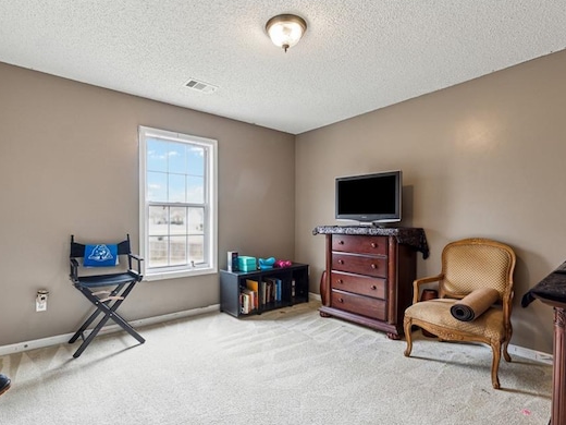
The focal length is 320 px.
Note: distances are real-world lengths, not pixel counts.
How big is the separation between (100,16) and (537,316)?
13.2 ft

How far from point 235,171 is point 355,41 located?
2.32 m

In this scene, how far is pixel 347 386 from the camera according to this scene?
2.25 m

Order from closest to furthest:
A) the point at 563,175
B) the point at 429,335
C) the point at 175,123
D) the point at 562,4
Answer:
the point at 562,4 → the point at 563,175 → the point at 429,335 → the point at 175,123

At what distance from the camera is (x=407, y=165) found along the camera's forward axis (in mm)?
3633

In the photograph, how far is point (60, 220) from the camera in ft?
9.84

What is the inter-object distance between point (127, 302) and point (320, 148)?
10.3 ft

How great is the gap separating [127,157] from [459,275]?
11.6 feet

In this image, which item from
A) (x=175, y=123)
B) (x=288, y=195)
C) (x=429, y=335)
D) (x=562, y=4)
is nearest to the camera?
(x=562, y=4)

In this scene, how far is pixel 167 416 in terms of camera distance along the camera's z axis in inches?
74.5

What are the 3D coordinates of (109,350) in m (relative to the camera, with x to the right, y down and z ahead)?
(-1.55, 1.23, 2.84)

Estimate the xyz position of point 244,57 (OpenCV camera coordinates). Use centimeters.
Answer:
(-32, -128, 267)

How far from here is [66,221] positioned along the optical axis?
9.96 ft

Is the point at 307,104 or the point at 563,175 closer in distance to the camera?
the point at 563,175

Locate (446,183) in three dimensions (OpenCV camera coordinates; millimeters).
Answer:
(1681, -296, 3306)

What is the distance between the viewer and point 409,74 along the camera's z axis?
2996mm

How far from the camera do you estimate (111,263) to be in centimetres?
318

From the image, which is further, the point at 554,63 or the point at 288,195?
the point at 288,195

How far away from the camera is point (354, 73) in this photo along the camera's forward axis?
2979 millimetres

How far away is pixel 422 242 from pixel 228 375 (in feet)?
7.64

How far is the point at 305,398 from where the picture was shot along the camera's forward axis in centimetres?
209

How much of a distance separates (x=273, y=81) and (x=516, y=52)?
6.70 ft
